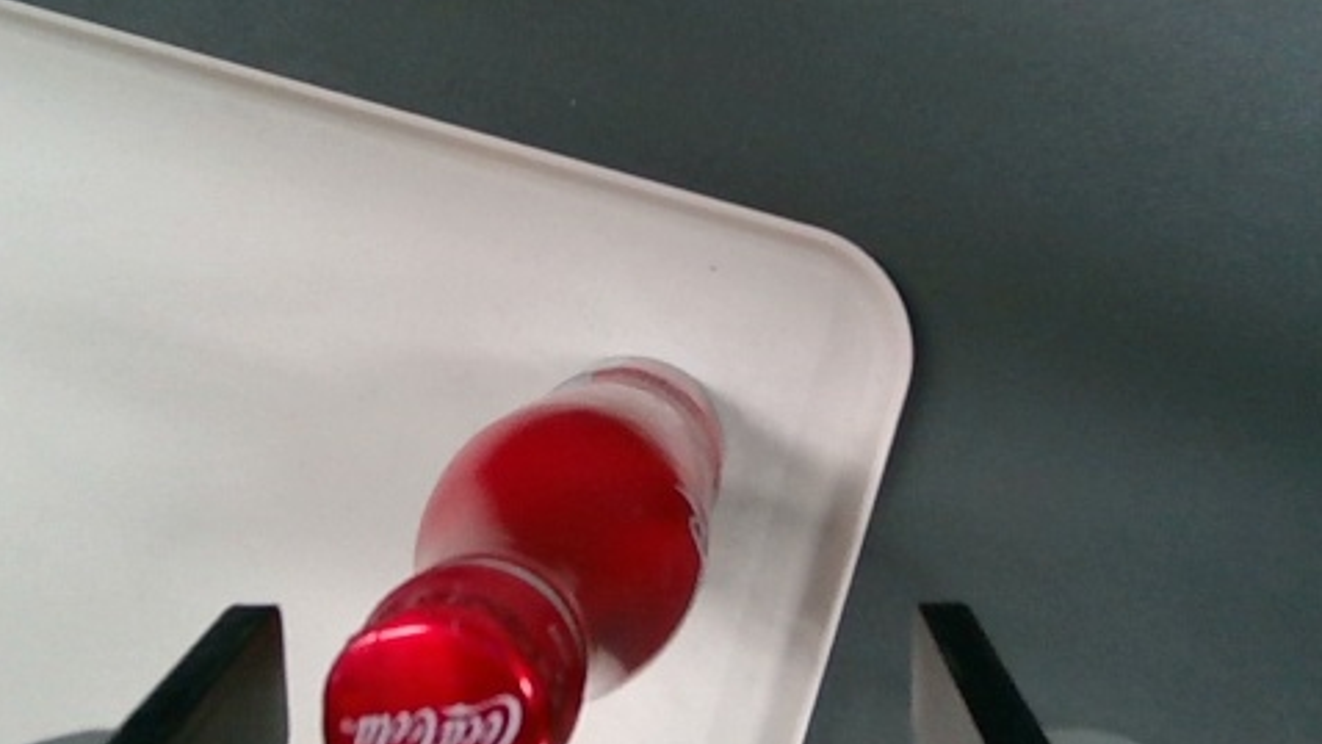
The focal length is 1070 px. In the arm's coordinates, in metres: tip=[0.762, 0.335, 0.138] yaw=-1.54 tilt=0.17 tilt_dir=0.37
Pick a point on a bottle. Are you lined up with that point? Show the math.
Bottle: at (565, 526)
Spot straight below the gripper: (588, 624)
Offset right in the image ≈ -0.005 m
Offset up in the image ≈ 0.011 m
Image right, in the arm's axes = (cos(yaw), sin(yaw)) = (cos(-1.54), sin(-1.54)) = (0.031, -1.000)
Image up, in the arm's axes = (-sin(yaw), cos(yaw)) = (1.000, 0.031)
Move = offset right × image right + offset up × image up = -0.005 × (0.031, -1.000) + 0.011 × (1.000, 0.031) = (0.011, 0.005) m
Goal = tip + move = (0.762, 0.335) + (0.011, 0.005) = (0.773, 0.340) m
Length of the move = √(0.011² + 0.005²) = 0.012 m
Lined up (within 0.02 m)? 0.012 < 0.02, so yes
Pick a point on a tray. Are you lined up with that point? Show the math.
Tray: at (134, 324)
Spot straight below the gripper: (588, 624)
Offset right in the image ≈ -0.154 m
Offset up in the image ≈ 0.042 m
Image right, in the arm's axes = (cos(yaw), sin(yaw)) = (cos(-1.54), sin(-1.54)) = (0.031, -1.000)
Image up, in the arm's axes = (-sin(yaw), cos(yaw)) = (1.000, 0.031)
Move = offset right × image right + offset up × image up = -0.154 × (0.031, -1.000) + 0.042 × (1.000, 0.031) = (0.037, 0.155) m
Goal = tip + move = (0.762, 0.335) + (0.037, 0.155) = (0.799, 0.490) m
Length of the move = √(0.037² + 0.155²) = 0.159 m
Lined up (within 0.02 m)? 0.159 ≥ 0.02, so no
